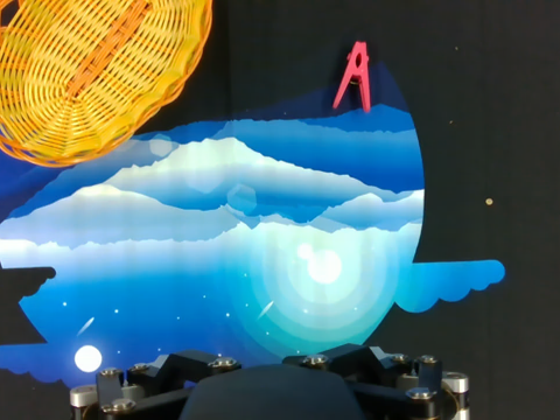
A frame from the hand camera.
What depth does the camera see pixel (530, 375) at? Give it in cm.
Around 45.2 centimetres.
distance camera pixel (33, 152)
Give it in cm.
41.2 centimetres or so.
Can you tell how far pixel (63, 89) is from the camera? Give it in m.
0.433 metres, roughly.
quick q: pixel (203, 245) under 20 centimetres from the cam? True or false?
False
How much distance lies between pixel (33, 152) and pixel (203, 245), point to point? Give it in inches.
Looks like 6.0 inches.
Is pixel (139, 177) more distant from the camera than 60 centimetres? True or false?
False
